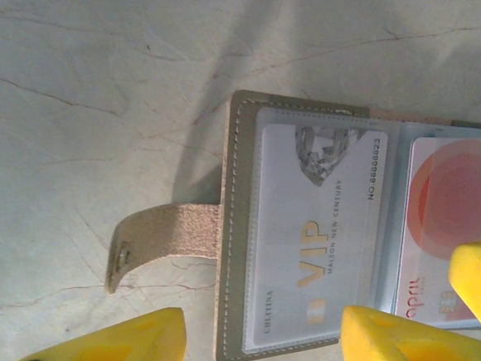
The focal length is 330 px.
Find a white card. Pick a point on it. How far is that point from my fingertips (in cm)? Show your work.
Where the fingertips would meet: pixel (262, 323), depth ≈ 9.3 cm
White card: pixel (318, 176), depth ≈ 12.6 cm
Forward = object depth − fingertip depth = 12.6 − 9.3 = 3.3 cm
Right of the fingertips ≈ 2.2 cm
Down from the fingertips ≈ -4.4 cm
Straight-line distance = √(forward² + right² + down²) = √(3.3² + 2.2² + (-4.4)²) = 5.9 cm
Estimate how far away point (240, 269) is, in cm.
12.2
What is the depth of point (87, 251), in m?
0.126
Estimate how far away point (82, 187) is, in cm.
12.0
